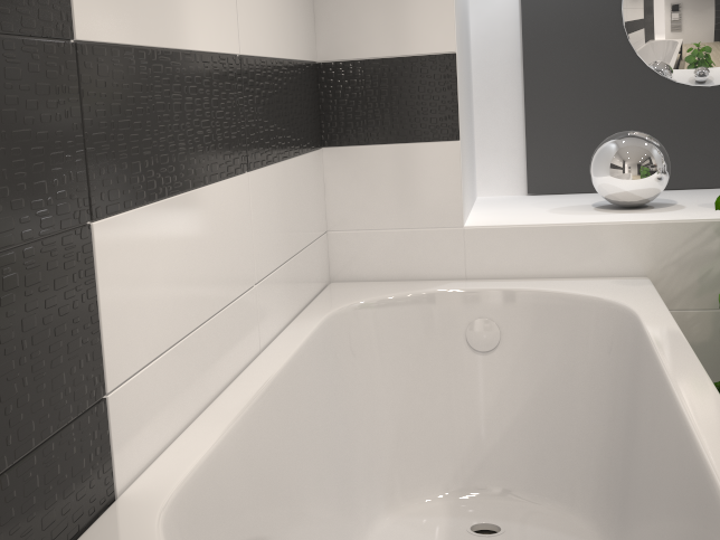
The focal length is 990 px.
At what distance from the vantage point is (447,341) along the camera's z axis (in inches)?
123

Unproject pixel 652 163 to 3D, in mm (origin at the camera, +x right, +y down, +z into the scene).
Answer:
(958, -351, 3320)

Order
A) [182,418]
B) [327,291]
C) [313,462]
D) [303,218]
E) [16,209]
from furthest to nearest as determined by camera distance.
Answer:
[327,291]
[303,218]
[313,462]
[182,418]
[16,209]

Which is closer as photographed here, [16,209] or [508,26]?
[16,209]

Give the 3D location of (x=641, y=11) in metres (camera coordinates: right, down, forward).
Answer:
(1.06, -0.97, 3.77)

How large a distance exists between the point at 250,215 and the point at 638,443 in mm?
1084

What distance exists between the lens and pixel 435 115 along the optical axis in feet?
10.4

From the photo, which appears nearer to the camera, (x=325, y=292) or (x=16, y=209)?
(x=16, y=209)

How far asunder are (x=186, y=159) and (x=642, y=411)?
126cm

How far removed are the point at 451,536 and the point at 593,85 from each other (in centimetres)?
189

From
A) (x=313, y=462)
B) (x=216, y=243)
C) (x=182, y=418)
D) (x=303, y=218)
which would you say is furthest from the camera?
(x=303, y=218)

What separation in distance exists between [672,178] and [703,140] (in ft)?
0.59

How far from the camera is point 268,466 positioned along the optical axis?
213 cm

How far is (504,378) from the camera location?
3.11 meters

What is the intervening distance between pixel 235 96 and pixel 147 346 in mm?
781

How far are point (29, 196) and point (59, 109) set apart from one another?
164mm

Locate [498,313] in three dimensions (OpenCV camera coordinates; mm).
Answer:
(423, 133, 3101)

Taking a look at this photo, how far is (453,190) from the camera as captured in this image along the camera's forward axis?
3214 millimetres

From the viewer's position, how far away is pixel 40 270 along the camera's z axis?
4.46ft

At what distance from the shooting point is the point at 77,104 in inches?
58.2

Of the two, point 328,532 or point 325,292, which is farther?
point 325,292

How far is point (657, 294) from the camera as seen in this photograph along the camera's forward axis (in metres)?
2.89

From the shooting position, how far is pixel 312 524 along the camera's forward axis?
2409 millimetres
